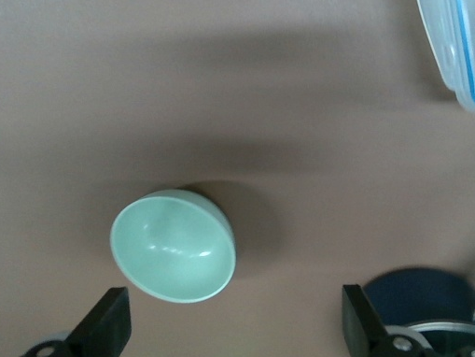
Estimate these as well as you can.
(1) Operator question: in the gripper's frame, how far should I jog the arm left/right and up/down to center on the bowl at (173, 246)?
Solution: Left 9.2 cm and down 7.7 cm.
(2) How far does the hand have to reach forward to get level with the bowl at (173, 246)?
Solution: About 26.5 cm.
